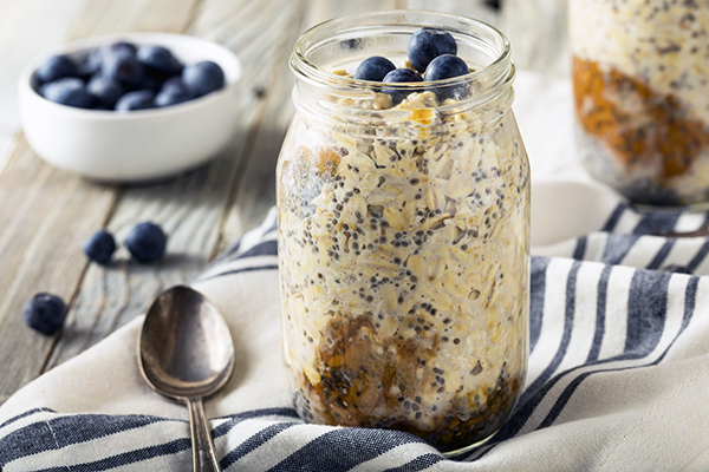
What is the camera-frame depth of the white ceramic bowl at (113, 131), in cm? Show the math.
Edge pixels: (19, 106), (238, 106)
Actual span across the line of sight ≈ 10.9 cm
Span in the image = 238 - 19 = 219 px
Focal length ≈ 1950 px
Distance from the camera = focal length × actual span / span in the image = 1950 × 10.9 / 219 = 97.1 cm
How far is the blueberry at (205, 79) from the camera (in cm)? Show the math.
Edge pixels: (182, 83), (223, 71)
Actual span across the line of sight ≈ 2.1 cm
Span in the image = √((223 - 182)² + (83 - 71)²) = 43 px
Distance from the camera = focal length × actual span / span in the image = 1950 × 2.1 / 43 = 95.2 cm
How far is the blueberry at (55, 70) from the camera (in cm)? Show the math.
Edge pixels: (34, 73), (75, 63)
Actual span across the line of sight ≈ 2.1 cm
Span in the image = √((75 - 34)² + (73 - 63)²) = 42 px
Distance from the camera = focal length × actual span / span in the image = 1950 × 2.1 / 42 = 97.5 cm
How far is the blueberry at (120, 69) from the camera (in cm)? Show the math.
Edge pixels: (100, 70), (144, 70)
Actual span across the line of sight ≈ 2.2 cm
Span in the image = 144 - 100 = 44 px
Distance from the camera = focal length × actual span / span in the image = 1950 × 2.2 / 44 = 97.5 cm
